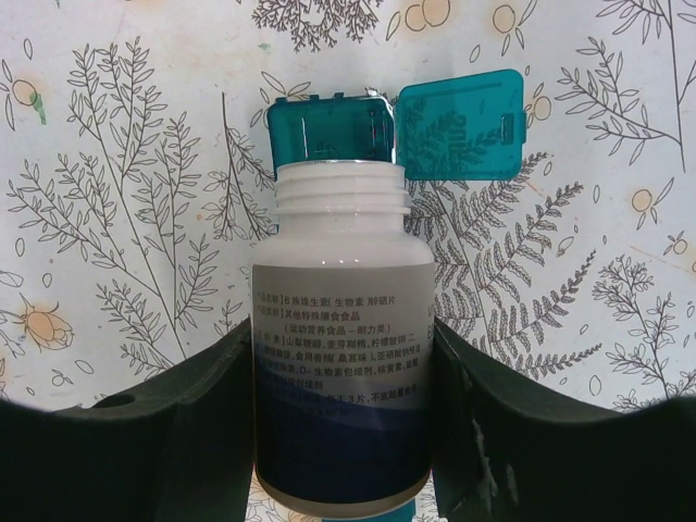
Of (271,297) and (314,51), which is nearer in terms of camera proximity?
(271,297)

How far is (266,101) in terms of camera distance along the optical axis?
0.151m

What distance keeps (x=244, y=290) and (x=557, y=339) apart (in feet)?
0.440

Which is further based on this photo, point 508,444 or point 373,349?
point 373,349

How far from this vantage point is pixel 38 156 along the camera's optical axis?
0.154 meters

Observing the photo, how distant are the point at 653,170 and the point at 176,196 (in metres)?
0.182

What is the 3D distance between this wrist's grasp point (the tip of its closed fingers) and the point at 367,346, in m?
0.053

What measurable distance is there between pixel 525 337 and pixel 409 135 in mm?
105

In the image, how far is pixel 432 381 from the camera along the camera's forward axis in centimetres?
11.4

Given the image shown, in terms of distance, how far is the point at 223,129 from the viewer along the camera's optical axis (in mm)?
154

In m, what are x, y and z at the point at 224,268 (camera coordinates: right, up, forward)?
(-0.049, -0.001, 0.169)

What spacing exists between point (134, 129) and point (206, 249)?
5.0cm

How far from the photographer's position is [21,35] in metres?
0.143

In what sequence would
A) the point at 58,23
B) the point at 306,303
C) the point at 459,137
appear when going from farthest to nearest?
the point at 58,23
the point at 459,137
the point at 306,303

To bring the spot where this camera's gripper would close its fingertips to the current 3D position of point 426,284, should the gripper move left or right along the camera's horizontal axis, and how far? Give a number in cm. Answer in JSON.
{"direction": "right", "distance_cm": 2.1}

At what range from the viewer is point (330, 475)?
0.098 metres

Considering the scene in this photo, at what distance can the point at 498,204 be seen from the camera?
16.5 cm

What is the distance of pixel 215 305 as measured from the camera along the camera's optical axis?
0.173 m

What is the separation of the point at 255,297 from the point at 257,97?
0.262 ft

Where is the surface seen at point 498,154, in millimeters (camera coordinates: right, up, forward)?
(40, 30, 114)

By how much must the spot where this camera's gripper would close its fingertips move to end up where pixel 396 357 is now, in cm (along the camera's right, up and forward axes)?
(1.3, -0.2, -4.9)

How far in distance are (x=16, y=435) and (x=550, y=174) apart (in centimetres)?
17.1

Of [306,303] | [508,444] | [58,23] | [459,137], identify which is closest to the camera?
[508,444]

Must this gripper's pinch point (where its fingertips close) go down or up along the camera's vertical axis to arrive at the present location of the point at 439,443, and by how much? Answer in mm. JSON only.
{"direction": "down", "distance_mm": 28}

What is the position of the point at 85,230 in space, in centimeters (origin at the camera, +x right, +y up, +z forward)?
(-10.1, 1.4, 16.2)

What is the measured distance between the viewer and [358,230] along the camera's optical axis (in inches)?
4.05

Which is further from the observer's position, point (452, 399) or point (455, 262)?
point (455, 262)
